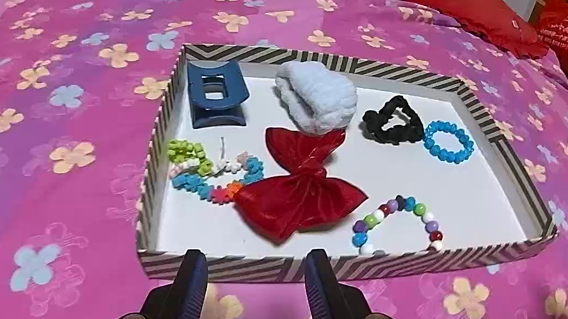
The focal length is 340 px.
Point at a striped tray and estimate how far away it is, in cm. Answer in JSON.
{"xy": [162, 265], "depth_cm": 17.2}
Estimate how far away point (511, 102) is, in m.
0.42
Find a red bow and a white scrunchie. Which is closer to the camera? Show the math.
Red bow: at (304, 198), depth ≈ 21.4 cm
White scrunchie: at (319, 98), depth ≈ 26.4 cm
Compare the depths: 21.4 < 26.4
Answer: red bow
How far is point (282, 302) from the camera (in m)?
0.19
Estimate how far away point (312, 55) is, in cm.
32.4
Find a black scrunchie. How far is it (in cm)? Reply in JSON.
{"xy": [373, 120], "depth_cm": 28.6}
